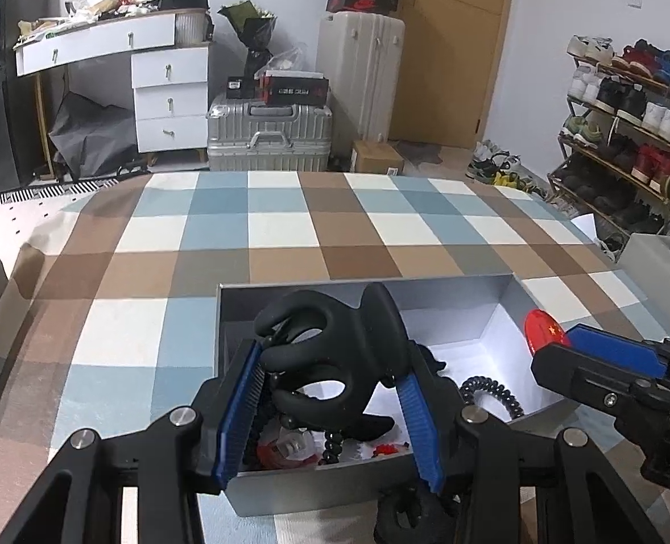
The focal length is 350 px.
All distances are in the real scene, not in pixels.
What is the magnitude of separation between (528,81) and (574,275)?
1.958 metres

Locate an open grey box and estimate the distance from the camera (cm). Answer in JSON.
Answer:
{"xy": [447, 293], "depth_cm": 20.3}

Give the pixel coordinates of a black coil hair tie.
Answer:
[490, 395]

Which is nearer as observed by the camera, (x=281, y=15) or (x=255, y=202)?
(x=255, y=202)

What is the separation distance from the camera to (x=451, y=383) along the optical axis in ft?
0.292

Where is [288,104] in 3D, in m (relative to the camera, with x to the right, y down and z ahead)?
(-0.170, -0.614, 1.172)

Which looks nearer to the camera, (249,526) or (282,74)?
(249,526)

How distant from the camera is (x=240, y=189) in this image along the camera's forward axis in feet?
1.281

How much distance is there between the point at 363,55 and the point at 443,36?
84.2cm

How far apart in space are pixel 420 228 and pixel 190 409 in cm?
32.8

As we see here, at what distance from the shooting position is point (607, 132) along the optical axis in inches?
42.69

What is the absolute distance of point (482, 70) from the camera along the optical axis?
1854mm

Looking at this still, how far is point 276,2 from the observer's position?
4.480 feet

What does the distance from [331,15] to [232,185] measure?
4.535 feet

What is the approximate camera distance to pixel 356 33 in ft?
3.905

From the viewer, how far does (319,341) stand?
10.0cm

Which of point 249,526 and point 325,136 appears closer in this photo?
point 249,526

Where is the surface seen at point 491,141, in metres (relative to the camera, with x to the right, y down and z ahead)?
(1.061, -0.877, 2.086)

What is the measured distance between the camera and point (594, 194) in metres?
1.189
